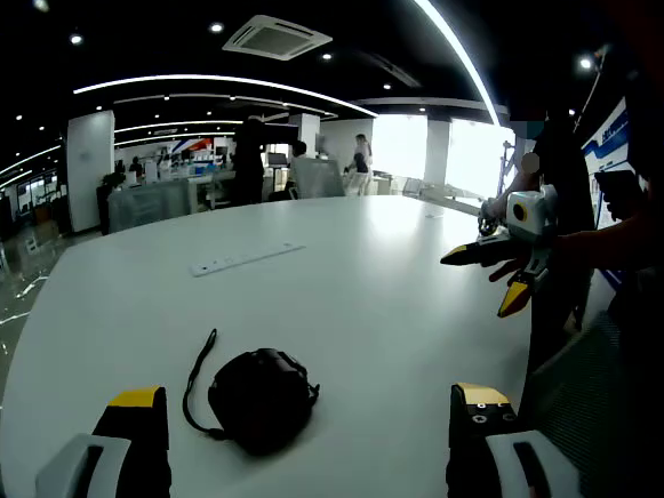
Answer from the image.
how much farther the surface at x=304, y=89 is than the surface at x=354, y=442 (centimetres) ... 430.7
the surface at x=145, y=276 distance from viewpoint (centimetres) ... 40.6
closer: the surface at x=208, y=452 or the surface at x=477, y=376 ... surface at x=208, y=452
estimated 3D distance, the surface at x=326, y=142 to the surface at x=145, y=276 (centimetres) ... 702.7
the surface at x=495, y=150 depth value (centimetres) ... 406.1
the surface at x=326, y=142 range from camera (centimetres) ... 665.5
